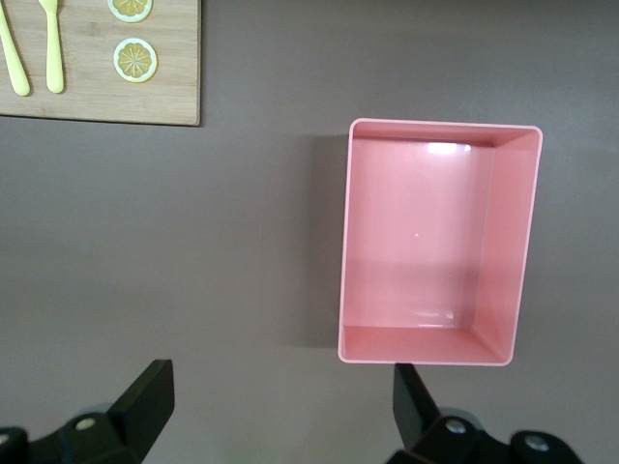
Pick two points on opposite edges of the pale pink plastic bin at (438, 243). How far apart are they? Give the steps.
Physical size ≈ 24.8 cm
Opposite edges: (344, 240), (526, 248)
Size in the image = sqrt((526 - 344)^2 + (248 - 240)^2) = 182 px
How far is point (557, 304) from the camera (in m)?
0.596
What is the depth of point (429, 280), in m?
0.587
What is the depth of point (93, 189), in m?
0.557
